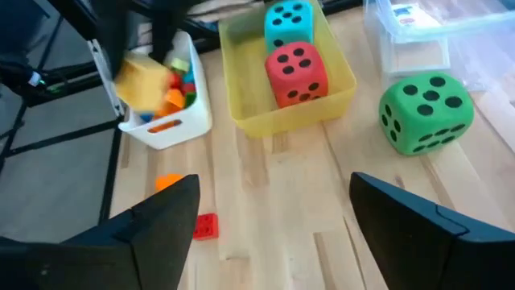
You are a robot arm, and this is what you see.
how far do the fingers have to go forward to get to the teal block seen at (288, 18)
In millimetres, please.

386 mm.

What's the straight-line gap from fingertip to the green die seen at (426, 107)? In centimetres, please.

27.8 cm.

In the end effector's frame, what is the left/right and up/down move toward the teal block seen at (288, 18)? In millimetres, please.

43 mm right, 97 mm up.

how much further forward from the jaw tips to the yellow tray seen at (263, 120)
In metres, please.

0.276 m.

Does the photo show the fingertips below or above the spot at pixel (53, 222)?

Above.

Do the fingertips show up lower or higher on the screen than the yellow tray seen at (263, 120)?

Lower.

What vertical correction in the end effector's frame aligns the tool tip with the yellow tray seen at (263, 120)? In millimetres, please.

47 mm down.

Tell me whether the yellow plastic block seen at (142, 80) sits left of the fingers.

Yes.

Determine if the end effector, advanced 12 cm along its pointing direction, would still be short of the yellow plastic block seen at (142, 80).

No.

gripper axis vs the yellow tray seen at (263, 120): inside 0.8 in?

No.

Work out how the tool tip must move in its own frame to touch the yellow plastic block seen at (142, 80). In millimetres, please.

87 mm left, 34 mm up, 83 mm forward.

